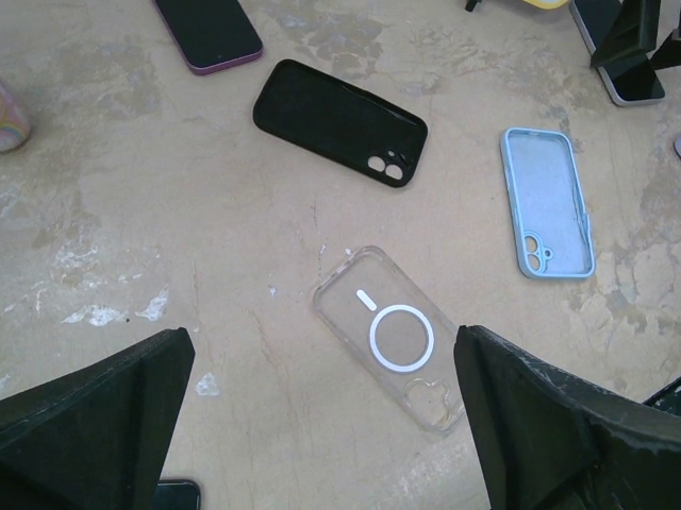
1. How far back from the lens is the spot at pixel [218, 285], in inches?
About 13.9 inches.
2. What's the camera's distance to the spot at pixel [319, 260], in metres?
About 0.375 metres.
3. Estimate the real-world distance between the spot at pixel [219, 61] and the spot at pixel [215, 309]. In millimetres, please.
About 219 millimetres.
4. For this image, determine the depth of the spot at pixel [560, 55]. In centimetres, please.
About 50.2 centimetres.
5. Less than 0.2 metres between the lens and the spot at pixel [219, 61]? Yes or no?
No.
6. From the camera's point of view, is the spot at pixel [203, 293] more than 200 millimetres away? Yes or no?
Yes.
